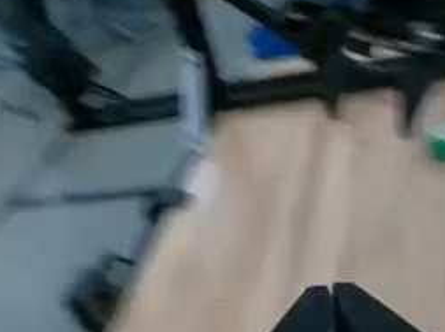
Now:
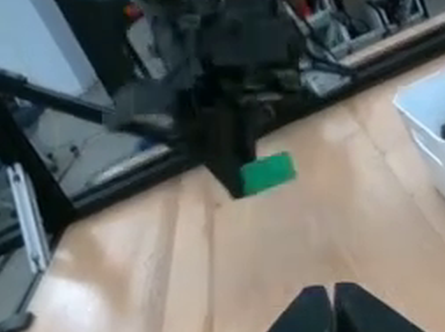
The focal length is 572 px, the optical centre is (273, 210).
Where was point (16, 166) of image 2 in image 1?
[193, 49]
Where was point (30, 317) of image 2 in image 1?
[191, 197]
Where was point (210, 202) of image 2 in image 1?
[357, 139]
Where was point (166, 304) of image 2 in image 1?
[310, 228]
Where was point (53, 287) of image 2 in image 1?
[211, 173]
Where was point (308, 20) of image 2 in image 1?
out of view
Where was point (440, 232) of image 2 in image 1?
out of view
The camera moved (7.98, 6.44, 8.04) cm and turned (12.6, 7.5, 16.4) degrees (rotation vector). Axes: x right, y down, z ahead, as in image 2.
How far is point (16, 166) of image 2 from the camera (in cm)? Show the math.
Match in image 1: (193, 49)
Lens distortion: small
Corrected for the turn = (193, 49) rotated by (-12.6, -7.5, -16.4) degrees = (95, 214)
Shift in x = 95 - 16 = 79 px
Pixels from centre = 95 - 273 = -178 px
Depth = (focal length · move right - pixels from centre · move ahead) / shift = (572 · 7.98 - (-178) · 8.04) / 79 = (4564.56 - (-1431.12)) / 79 = 5995.68 / 79 = 75.9 cm
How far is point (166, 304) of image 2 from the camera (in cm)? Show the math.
Match in image 1: (310, 228)
Lens distortion: small
Corrected for the turn = (310, 228) rotated by (-12.6, -7.5, -16.4) degrees = (258, 354)
Shift in x = 258 - 166 = 92 px
Pixels from centre = 258 - 273 = -15 px
Depth = (focal length · move right - pixels from centre · move ahead) / shift = (572 · 7.98 - (-15) · 8.04) / 92 = (4564.56 - (-120.6)) / 92 = 4685.16 / 92 = 50.9 cm
